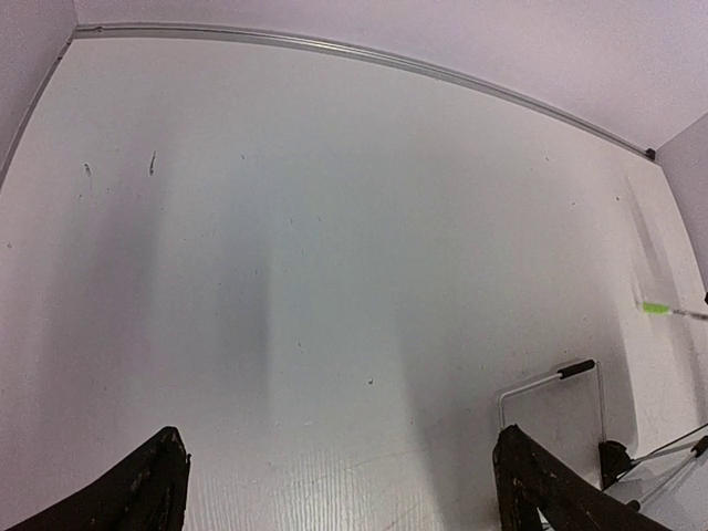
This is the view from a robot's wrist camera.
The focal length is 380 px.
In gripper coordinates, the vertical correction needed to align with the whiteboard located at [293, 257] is 1.7 inches down.
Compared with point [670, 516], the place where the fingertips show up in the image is higher.
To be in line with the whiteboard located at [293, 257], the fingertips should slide 1.7 inches to the left.
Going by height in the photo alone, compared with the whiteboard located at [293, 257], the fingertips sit lower.
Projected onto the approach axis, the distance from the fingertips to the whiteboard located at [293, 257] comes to 8.4 inches.
